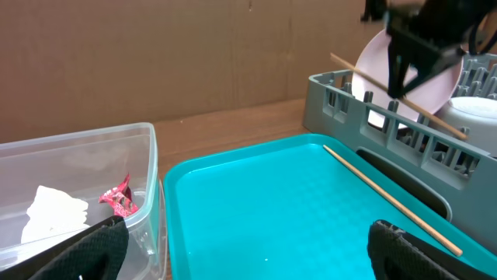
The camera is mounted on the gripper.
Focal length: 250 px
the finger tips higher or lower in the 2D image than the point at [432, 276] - higher
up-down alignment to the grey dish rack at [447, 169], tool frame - 8cm down
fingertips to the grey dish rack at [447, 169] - 30cm
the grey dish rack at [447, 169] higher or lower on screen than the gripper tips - higher
